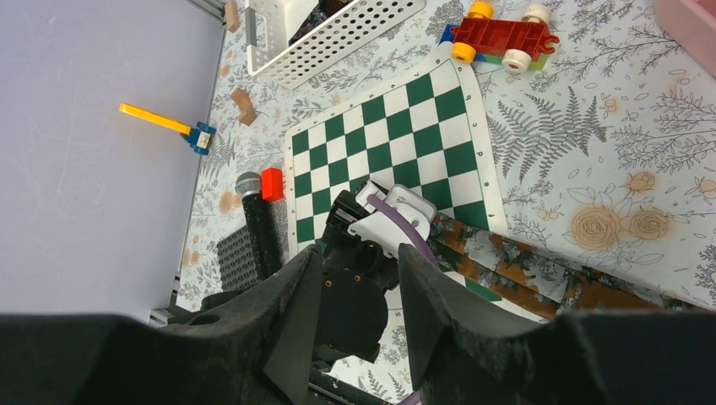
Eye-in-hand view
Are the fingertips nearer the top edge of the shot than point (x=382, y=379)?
yes
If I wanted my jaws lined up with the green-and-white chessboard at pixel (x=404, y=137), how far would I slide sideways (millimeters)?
right: 58 millimeters
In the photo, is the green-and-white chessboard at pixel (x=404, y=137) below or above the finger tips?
above
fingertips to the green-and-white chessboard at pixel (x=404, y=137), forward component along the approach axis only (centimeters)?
30.5 centimeters
